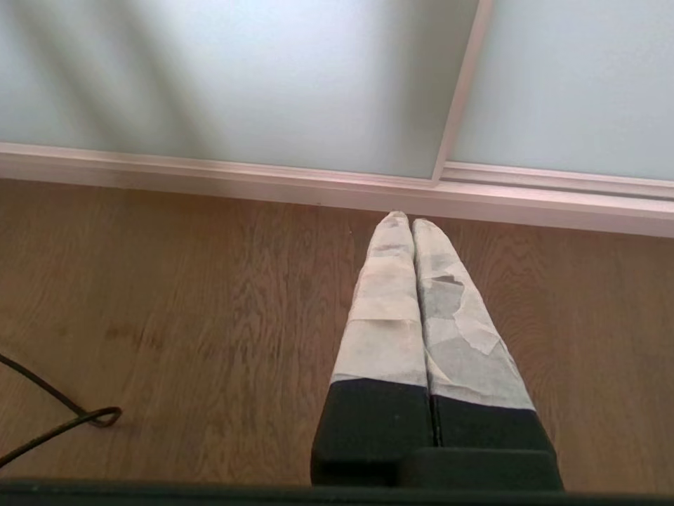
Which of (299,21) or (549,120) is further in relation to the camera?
(549,120)

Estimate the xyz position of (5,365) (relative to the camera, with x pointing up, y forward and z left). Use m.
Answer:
(-0.170, 0.713, 0.500)

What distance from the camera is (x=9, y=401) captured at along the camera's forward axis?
690 millimetres

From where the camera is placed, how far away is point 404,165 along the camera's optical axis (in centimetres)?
71.6

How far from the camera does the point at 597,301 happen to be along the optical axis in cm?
74.1

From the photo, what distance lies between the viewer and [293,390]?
2.264 ft

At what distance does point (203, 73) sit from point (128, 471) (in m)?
0.548

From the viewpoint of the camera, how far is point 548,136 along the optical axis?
0.617 m

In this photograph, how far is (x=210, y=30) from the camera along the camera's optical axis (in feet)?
1.738

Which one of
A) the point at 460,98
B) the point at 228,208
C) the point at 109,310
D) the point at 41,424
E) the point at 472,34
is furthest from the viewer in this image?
the point at 228,208

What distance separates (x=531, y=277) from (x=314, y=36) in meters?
0.526

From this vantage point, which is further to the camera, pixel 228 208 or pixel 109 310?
pixel 228 208

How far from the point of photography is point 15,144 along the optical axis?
790 mm

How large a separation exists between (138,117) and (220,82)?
0.164m

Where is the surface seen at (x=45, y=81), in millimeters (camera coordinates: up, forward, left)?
(233, 640, 395)

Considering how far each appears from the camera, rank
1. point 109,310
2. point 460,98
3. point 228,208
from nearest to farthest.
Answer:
1. point 460,98
2. point 109,310
3. point 228,208

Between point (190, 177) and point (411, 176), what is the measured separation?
37.9 cm

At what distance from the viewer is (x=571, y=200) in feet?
2.407

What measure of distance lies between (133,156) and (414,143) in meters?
0.467

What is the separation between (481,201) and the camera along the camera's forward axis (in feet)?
2.493

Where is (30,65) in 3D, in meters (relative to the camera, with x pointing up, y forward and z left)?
(0.245, 0.616, 0.399)

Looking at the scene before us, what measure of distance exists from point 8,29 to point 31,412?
0.515 m
